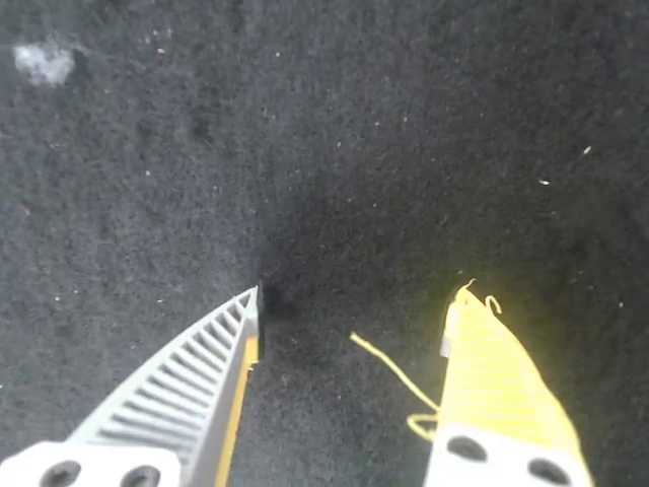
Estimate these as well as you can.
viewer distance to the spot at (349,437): 14 centimeters
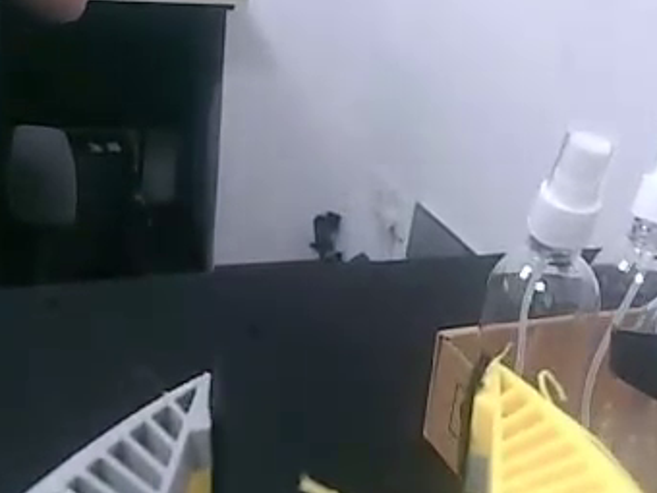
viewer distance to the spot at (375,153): 158 centimeters
